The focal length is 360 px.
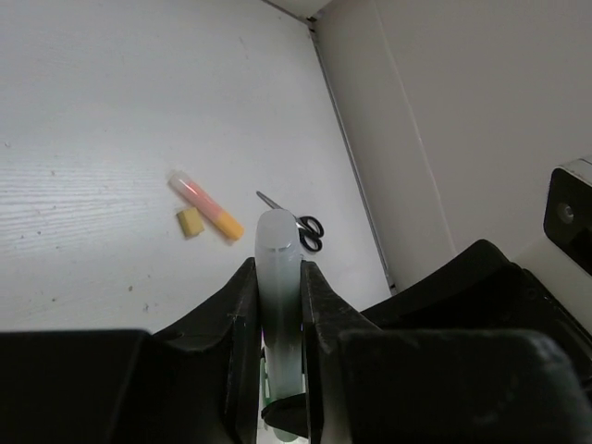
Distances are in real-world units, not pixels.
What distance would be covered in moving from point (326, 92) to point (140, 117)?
19.78 inches

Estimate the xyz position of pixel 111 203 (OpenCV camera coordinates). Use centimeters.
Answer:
(-19.8, -2.6, 38.2)

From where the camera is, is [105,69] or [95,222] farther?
[105,69]

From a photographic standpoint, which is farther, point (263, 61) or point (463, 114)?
point (463, 114)

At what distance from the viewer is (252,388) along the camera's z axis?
9.4 cm

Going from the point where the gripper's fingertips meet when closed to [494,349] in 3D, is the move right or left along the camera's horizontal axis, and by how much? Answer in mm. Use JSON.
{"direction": "right", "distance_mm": 24}

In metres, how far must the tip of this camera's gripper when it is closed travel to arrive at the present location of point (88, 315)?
0.276

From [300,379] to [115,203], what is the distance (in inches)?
12.75

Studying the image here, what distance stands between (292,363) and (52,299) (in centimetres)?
28.5

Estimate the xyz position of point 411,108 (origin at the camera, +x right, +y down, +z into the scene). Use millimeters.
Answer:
(250, -263, 800)

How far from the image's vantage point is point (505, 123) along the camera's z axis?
696 millimetres

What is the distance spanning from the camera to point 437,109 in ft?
2.517

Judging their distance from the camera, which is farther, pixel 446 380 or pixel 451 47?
pixel 451 47

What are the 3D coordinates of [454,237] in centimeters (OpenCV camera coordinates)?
(33.9, 2.2, 78.4)

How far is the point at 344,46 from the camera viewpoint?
87.2 cm

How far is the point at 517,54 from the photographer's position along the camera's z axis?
668 mm

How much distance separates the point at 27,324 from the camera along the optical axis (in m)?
0.301

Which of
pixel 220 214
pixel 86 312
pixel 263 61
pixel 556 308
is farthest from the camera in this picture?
pixel 263 61

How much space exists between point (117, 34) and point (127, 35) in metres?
0.013

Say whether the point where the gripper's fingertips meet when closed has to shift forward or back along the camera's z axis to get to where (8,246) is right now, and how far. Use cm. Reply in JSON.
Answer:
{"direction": "forward", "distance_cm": 15.4}

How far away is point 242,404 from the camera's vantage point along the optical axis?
77 millimetres

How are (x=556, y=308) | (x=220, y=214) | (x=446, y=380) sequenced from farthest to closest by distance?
1. (x=220, y=214)
2. (x=556, y=308)
3. (x=446, y=380)

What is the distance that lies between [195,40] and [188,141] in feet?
0.581

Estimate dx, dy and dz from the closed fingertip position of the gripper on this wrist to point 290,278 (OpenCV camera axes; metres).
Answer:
(0.003, 0.000, -0.034)

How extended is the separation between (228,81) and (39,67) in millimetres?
271

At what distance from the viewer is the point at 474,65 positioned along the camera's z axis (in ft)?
2.337

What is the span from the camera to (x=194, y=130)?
0.496 meters
